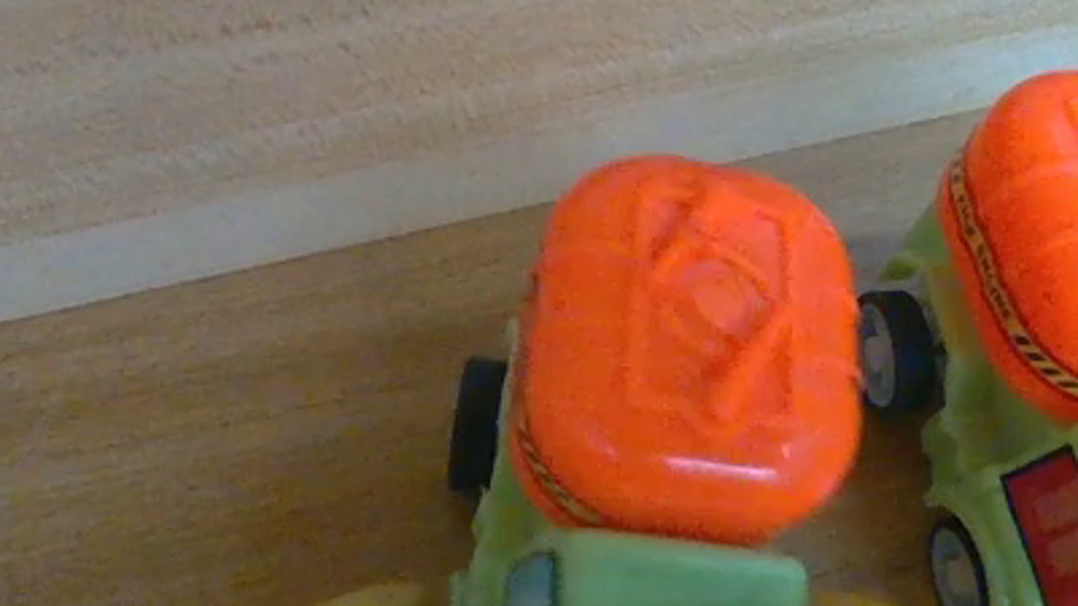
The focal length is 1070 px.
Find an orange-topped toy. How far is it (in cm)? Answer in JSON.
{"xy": [685, 370], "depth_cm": 7.3}
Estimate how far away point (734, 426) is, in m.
0.072
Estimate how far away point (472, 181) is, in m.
0.124
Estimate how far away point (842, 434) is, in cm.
7.3
